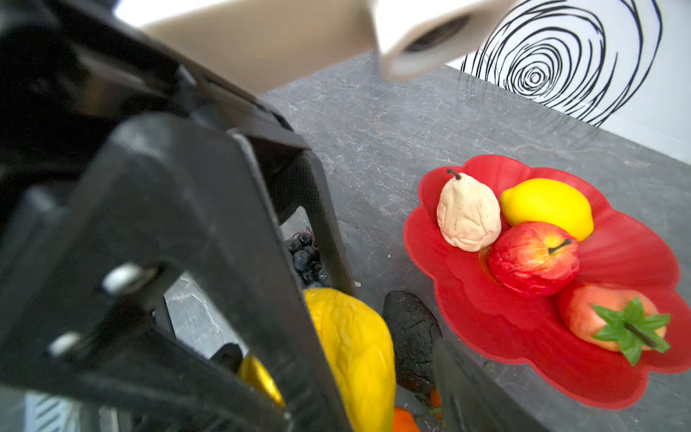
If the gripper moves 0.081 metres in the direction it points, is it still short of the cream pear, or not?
Yes
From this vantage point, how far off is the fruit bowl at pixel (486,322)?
Around 0.238 metres
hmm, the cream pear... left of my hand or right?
Right
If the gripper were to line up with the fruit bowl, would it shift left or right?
Right
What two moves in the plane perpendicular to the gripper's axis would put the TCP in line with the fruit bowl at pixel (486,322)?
Right 0.149 metres and down 0.108 metres
